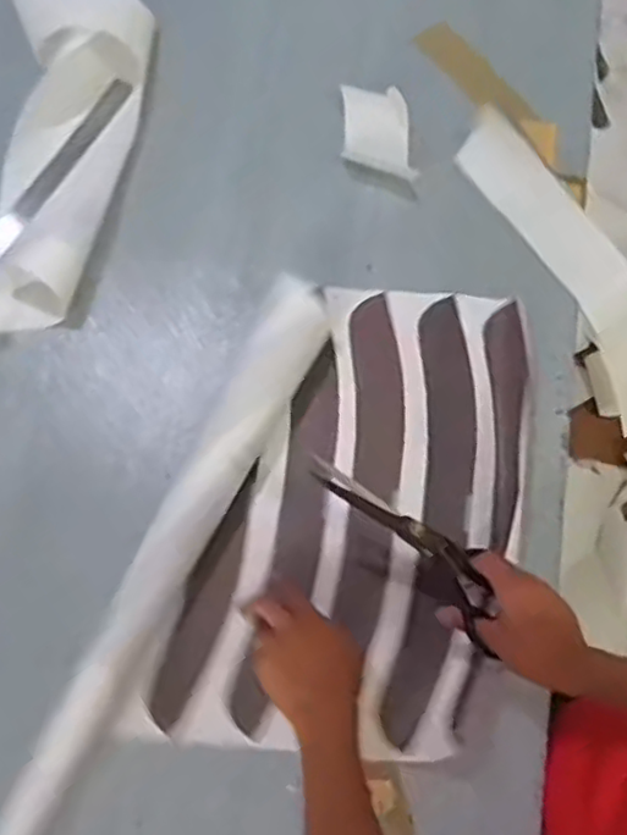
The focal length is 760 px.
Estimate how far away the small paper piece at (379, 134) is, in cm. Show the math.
Edge pixels: (393, 86), (393, 177)
Physical size ≈ 10.1 cm
Size in pixels = 177 - 86 = 91 px
Depth = focal length · physical size / size in pixels = 760 · 10.1 / 91 = 84.4 cm
